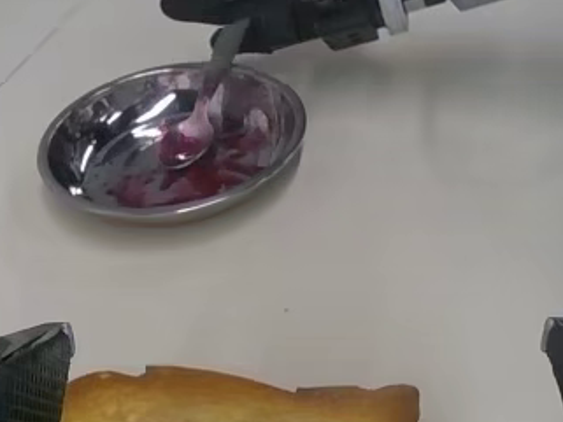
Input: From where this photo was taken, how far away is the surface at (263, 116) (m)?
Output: 0.384 meters.
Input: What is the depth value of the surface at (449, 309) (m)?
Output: 0.285 meters.
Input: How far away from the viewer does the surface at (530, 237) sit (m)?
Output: 0.314 meters.
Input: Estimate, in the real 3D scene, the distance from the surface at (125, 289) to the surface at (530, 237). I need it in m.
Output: 0.182 meters.
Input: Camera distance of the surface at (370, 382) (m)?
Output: 0.260 meters.
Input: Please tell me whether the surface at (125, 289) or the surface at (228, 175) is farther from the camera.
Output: The surface at (228, 175).
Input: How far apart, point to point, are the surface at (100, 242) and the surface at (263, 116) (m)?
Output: 0.112 meters.
